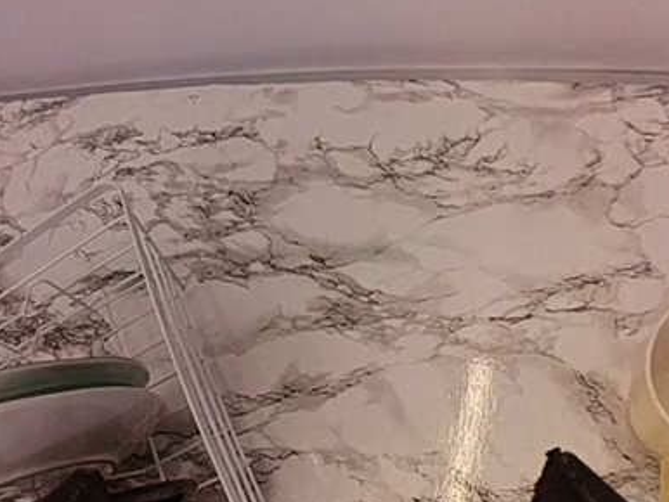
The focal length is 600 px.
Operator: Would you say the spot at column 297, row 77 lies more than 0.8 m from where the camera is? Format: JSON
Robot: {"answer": false}
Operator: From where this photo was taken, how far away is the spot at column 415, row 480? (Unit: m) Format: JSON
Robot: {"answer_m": 0.37}
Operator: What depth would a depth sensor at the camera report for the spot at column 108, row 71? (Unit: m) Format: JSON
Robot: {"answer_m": 0.67}
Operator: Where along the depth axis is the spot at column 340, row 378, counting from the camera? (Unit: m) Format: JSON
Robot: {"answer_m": 0.42}
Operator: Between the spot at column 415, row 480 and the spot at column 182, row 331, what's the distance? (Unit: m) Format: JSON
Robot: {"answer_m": 0.22}
